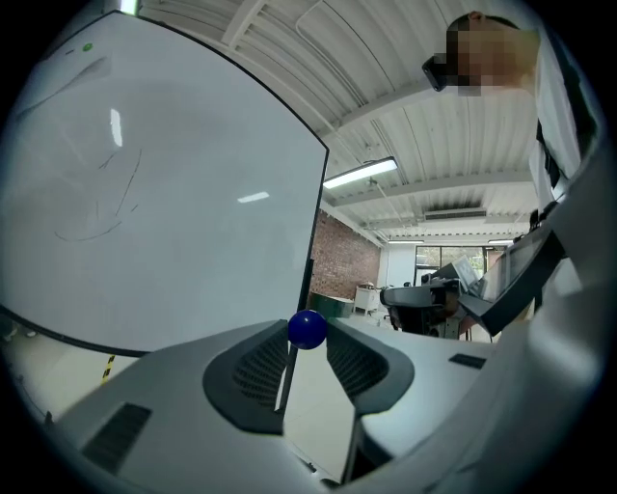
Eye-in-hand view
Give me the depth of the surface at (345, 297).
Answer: 14.9 ft.
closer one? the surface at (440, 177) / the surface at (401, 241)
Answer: The surface at (440, 177).
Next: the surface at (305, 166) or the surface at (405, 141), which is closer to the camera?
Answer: The surface at (305, 166).
